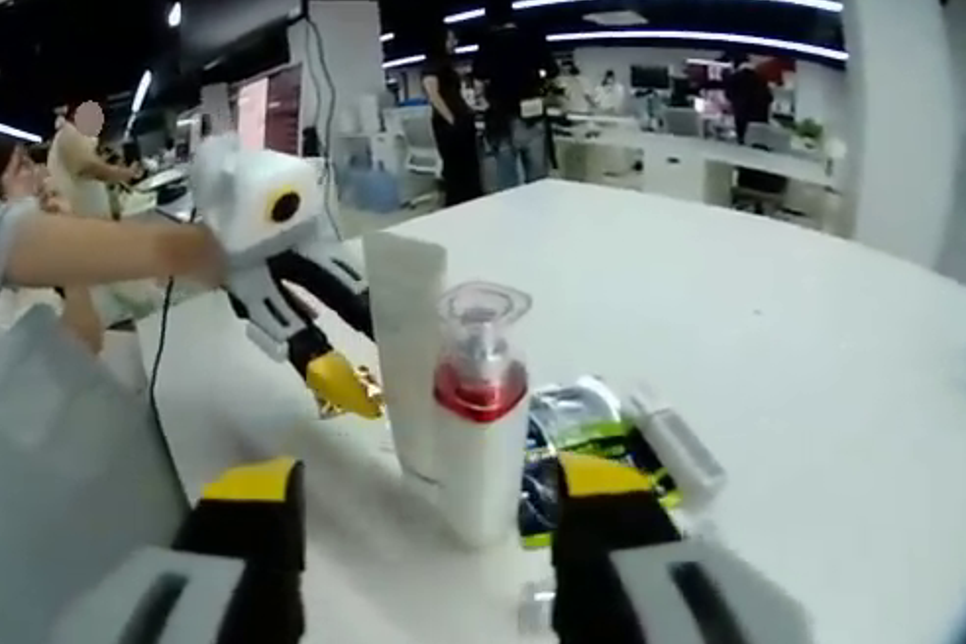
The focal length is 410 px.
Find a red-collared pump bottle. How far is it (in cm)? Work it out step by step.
Position in the image: (482, 375)
Edges: (435, 414), (526, 416)
Apparent size = sqrt((526 - 435)^2 + (416 - 414)^2) = 91 px
True size: about 4.2 cm
Depth = focal length * true size / apparent size = 410 * 4.2 / 91 = 18.9 cm
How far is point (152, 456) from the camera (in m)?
0.293
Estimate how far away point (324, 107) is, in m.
4.387
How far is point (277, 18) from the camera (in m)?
0.561
